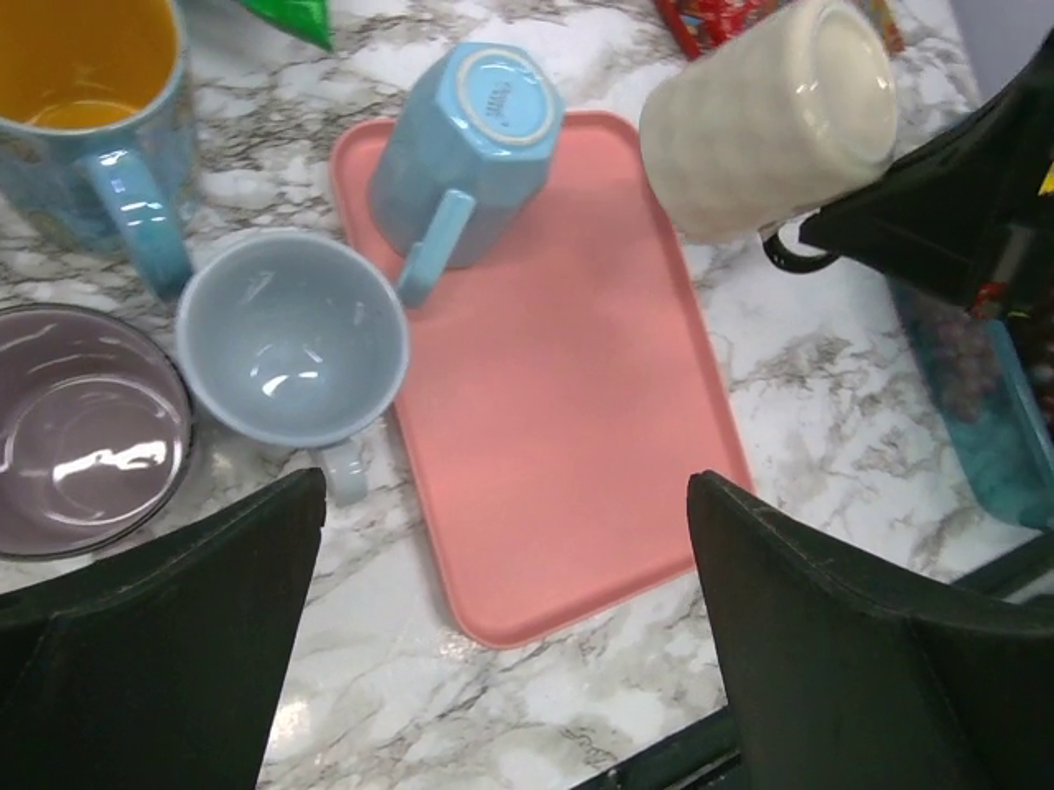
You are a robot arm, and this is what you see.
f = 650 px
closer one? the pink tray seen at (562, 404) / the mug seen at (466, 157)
The mug.
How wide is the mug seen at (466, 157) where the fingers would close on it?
71 mm.
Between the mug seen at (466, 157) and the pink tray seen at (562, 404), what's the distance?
164 mm.
